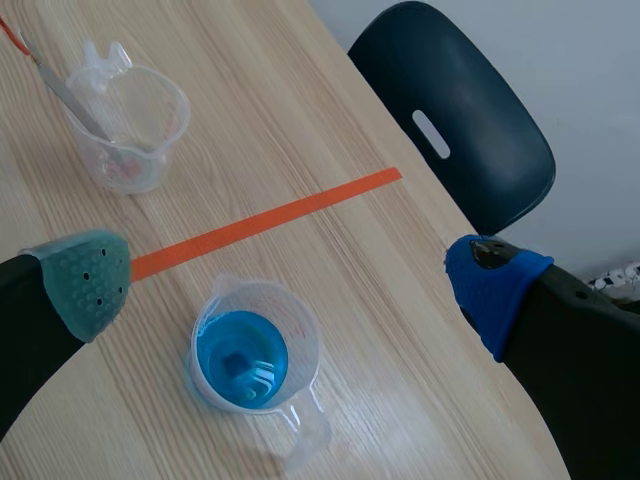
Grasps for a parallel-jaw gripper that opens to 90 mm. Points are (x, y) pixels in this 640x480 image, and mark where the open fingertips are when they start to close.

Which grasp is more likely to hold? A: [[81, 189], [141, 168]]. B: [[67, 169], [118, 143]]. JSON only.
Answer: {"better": "B", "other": "finger_hits_object"}

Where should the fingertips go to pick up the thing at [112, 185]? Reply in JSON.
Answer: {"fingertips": [[50, 136], [106, 118]]}

